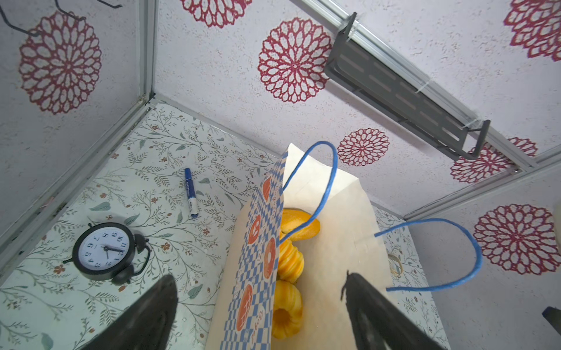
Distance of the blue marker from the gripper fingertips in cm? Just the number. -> 41.2
